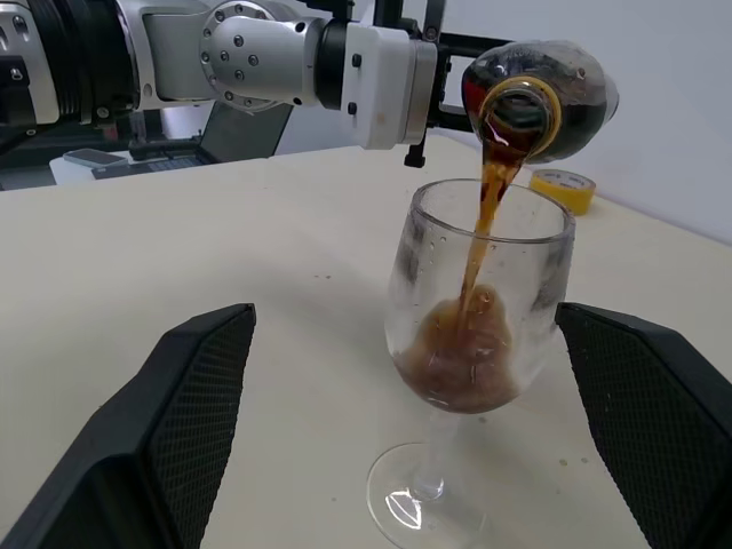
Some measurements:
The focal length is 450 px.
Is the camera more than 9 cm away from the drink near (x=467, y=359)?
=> yes
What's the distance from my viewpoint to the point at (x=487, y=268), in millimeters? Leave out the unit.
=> 154
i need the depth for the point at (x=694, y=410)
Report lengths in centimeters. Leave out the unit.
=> 6.3
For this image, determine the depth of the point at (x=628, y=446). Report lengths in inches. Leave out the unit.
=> 3.0
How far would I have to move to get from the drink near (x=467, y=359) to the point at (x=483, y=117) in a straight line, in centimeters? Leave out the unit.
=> 9.5
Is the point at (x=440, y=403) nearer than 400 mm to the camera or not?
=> yes
